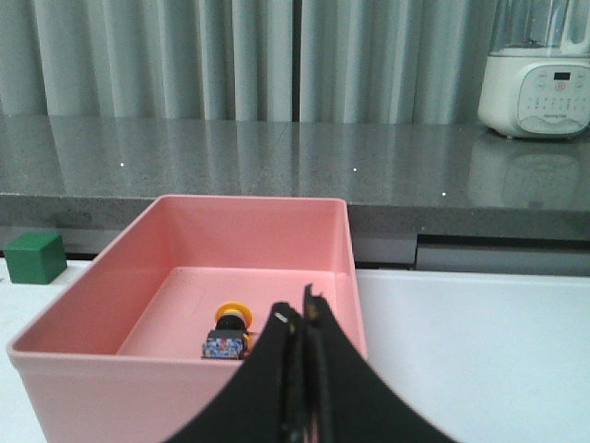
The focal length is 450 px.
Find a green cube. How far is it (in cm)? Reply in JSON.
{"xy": [35, 256], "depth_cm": 56.0}
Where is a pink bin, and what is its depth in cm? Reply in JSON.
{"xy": [112, 366], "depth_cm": 29.4}
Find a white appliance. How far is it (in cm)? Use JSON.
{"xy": [536, 89], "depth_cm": 87.7}
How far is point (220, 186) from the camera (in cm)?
64.6
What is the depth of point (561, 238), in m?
0.578
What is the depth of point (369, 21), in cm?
109.2
